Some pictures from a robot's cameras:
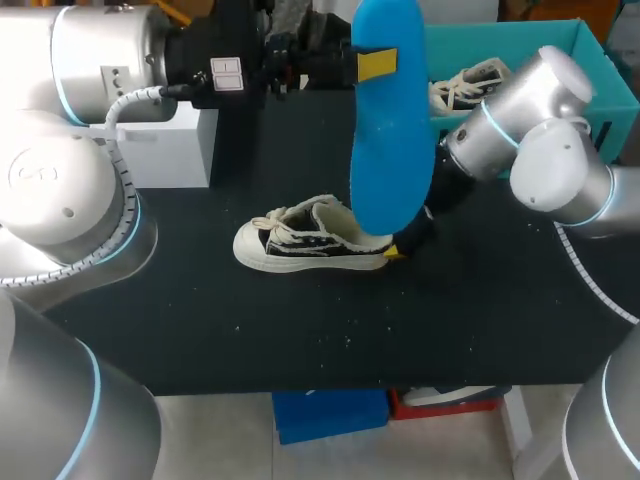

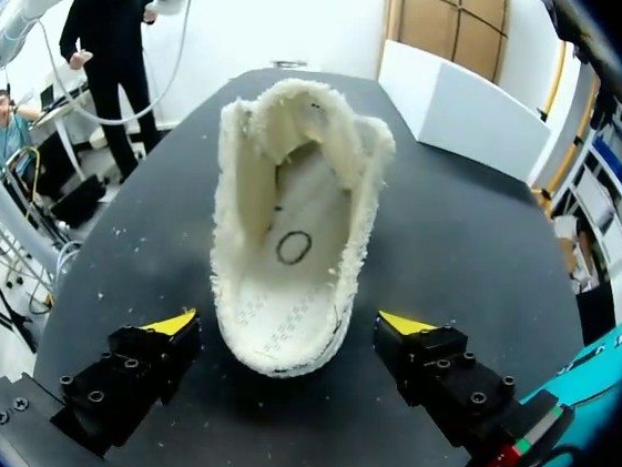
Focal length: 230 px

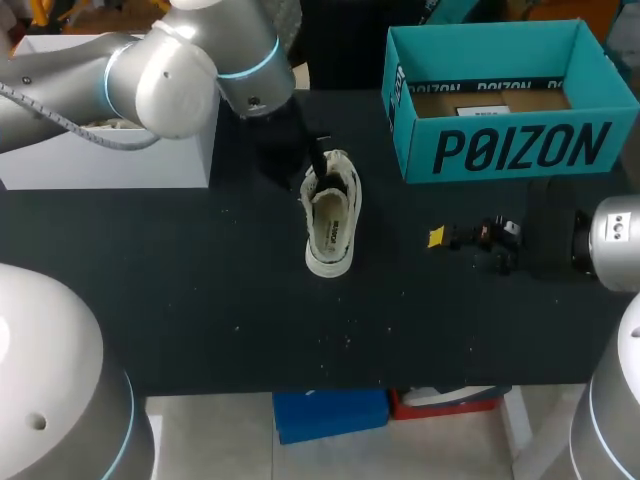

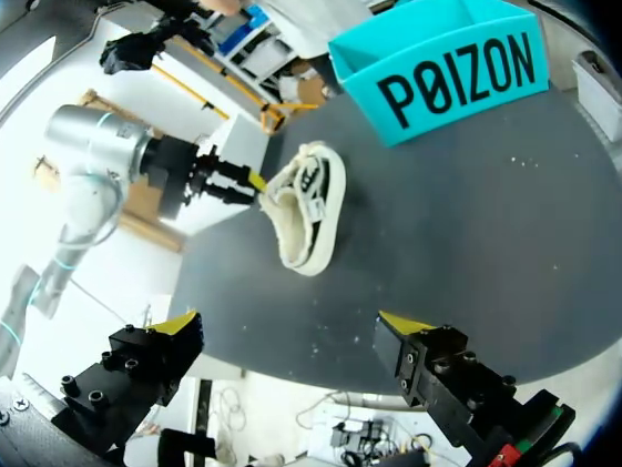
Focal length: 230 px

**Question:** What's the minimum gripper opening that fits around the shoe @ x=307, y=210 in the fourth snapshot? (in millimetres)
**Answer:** about 141 millimetres

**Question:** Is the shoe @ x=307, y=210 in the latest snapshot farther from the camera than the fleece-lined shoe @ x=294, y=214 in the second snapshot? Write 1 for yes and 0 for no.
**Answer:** 1

